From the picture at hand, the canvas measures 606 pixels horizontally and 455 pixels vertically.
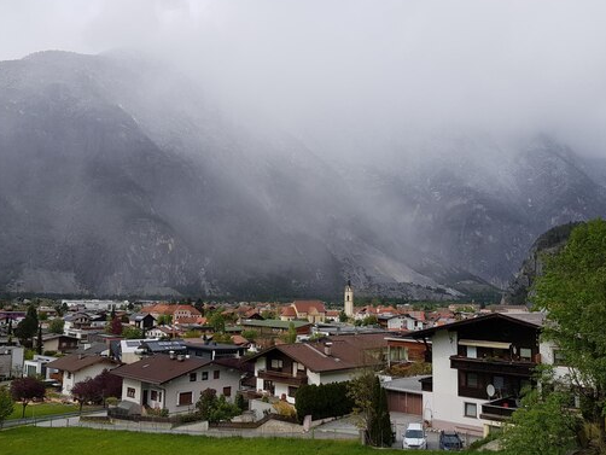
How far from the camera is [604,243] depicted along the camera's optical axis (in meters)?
27.5

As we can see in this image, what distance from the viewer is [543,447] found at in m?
16.1

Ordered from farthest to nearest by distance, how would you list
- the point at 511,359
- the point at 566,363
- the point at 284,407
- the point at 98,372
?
the point at 98,372 → the point at 284,407 → the point at 511,359 → the point at 566,363

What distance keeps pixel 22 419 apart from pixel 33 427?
9698 millimetres

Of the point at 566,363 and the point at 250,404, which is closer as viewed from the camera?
the point at 566,363

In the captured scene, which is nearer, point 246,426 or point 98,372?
point 246,426

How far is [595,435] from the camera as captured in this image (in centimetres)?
2146

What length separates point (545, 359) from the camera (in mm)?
32207

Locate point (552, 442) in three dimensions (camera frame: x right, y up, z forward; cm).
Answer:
(742, -640, 1636)

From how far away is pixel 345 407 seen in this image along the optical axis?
131 feet

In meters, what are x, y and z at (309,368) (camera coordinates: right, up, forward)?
(0.54, -11.34, 44.20)

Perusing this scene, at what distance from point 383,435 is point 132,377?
2881 centimetres

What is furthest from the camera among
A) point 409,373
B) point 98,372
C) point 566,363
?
point 98,372

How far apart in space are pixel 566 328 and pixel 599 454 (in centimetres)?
462

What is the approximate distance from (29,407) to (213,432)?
3370 centimetres

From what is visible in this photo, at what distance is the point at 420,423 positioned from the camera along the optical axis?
117ft

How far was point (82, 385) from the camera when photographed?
5340 cm

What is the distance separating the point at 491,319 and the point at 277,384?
20.7 meters

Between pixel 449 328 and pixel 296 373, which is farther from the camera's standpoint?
pixel 296 373

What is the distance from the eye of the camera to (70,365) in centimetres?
6685

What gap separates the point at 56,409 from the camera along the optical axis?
58.0m

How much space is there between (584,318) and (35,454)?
107 feet

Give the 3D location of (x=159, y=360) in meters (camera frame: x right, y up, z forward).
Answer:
(-13.96, -12.99, 53.95)
